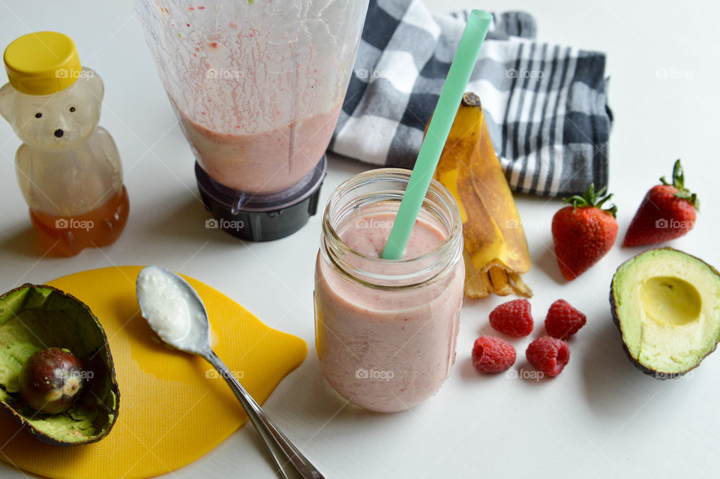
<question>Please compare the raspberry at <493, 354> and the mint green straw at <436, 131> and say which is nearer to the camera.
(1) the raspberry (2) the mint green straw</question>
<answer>(2) the mint green straw</answer>
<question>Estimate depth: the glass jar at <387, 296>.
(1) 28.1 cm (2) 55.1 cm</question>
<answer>(2) 55.1 cm</answer>
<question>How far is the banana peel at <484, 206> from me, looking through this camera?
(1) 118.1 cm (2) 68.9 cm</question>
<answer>(2) 68.9 cm</answer>
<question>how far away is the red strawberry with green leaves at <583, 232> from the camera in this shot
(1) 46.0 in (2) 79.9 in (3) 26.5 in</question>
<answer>(3) 26.5 in</answer>
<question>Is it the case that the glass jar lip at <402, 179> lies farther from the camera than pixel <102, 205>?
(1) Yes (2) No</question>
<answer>(2) No</answer>
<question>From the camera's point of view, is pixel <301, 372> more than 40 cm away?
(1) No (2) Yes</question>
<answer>(2) Yes</answer>
